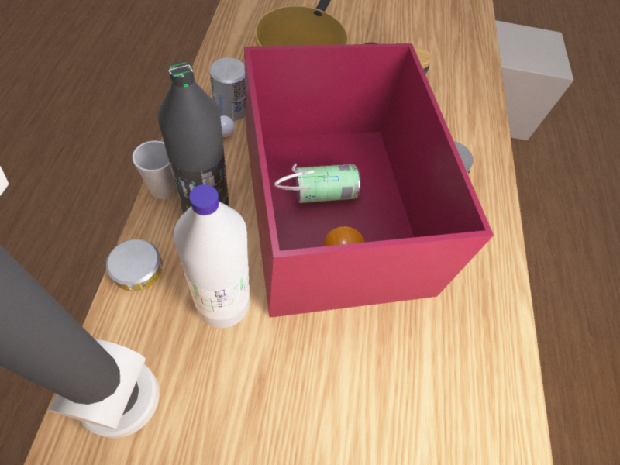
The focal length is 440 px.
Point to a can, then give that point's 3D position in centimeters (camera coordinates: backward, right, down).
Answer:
(229, 87), at (-86.0, -15.8, -28.4)

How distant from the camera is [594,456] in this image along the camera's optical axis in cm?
149.4

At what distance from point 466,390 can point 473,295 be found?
172mm

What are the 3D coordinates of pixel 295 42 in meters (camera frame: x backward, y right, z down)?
(-1.060, -0.035, -0.459)

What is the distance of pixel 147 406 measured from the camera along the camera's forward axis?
2.014ft

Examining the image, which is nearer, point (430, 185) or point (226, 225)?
point (226, 225)

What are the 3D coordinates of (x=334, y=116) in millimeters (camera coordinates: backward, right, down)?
(-906, 50, -239)

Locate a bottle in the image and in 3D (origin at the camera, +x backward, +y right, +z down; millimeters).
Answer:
(192, 136), at (-611, -163, -134)

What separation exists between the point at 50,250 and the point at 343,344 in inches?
55.42

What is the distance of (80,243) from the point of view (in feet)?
5.557

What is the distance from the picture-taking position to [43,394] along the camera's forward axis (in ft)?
4.648

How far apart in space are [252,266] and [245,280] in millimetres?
154

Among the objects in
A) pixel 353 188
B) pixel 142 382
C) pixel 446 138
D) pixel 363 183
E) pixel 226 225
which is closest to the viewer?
pixel 226 225

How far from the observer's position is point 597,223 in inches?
79.00

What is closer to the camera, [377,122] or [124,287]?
[124,287]

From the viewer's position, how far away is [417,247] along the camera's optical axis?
0.589m

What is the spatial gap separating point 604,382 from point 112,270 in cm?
175.3

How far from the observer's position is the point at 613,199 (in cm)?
209.0

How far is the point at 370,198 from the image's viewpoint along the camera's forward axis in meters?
0.876
